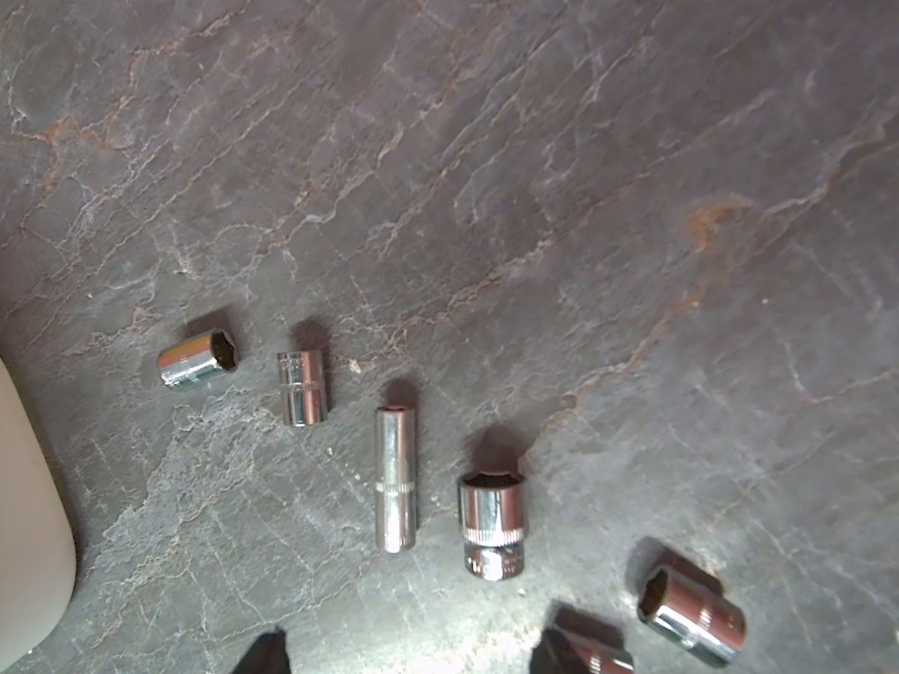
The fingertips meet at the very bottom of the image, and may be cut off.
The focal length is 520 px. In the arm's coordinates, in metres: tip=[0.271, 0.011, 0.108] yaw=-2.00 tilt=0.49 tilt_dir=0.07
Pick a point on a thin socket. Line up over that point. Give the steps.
Thin socket: pixel (394, 486)
Where the gripper would land: (464, 526)
Error right in the image ≈ -0.027 m
Error up in the image ≈ 0.009 m
Image right, in the arm's axes = (cos(yaw), sin(yaw)) = (cos(-2.00), sin(-2.00)) = (-0.416, -0.909)
Image up, in the arm's axes = (-sin(yaw), cos(yaw)) = (0.909, -0.416)
Move = error right · image right + error up · image up = -0.027 · (-0.416, -0.909) + 0.009 · (0.909, -0.416) = (0.019, 0.021) m
Goal = tip + move = (0.271, 0.011) + (0.019, 0.021) = (0.290, 0.032) m
Distance to move = √(0.019² + 0.021²) = 0.028 m
Lined up before moving (within 0.02 m)? 0.028 ≥ 0.02, so no
